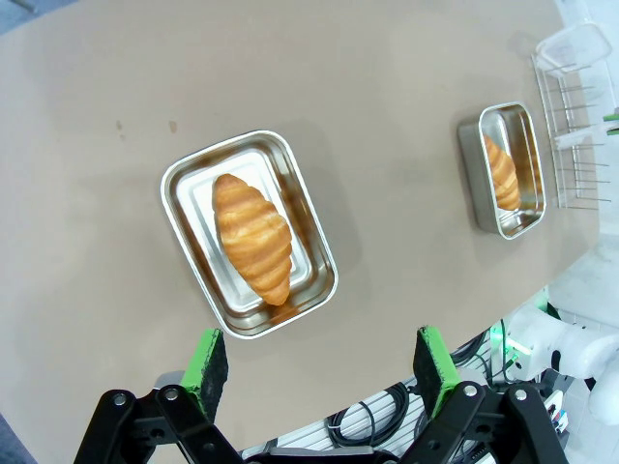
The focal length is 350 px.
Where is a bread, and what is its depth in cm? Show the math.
Position in the image: (254, 234)
Endpoints: (214, 185), (289, 281)
Size in pixels = sqrt((289 - 214)^2 + (281 - 185)^2) = 122 px
Real size ≈ 12.4 cm
Distance = focal length * real size / size in pixels = 350 * 12.4 / 122 = 35.6 cm
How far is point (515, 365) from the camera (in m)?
0.714
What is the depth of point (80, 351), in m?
0.322
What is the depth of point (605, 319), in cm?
67.5
